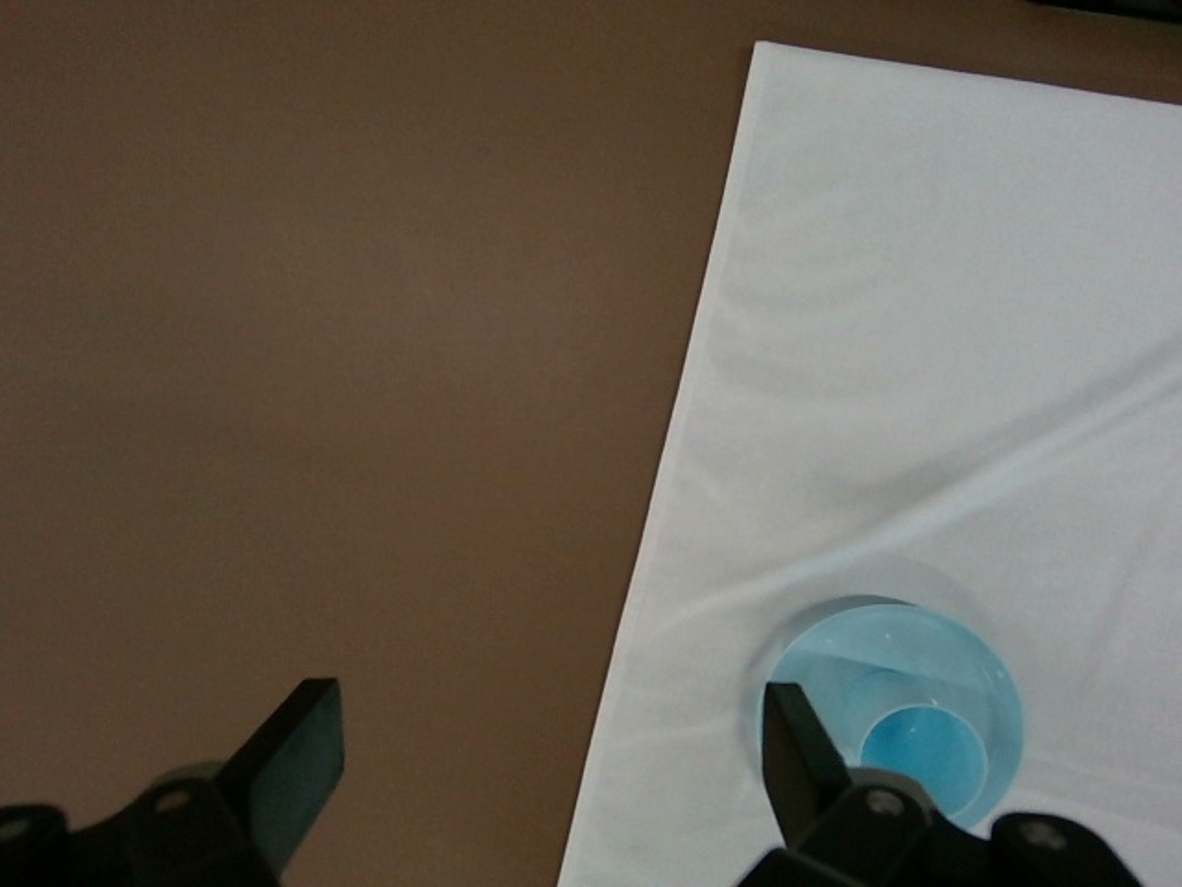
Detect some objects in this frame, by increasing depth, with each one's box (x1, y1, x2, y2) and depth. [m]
- white cloth: [560, 44, 1182, 887], 0.498 m
- blue plastic cup: [770, 602, 1023, 828], 0.509 m

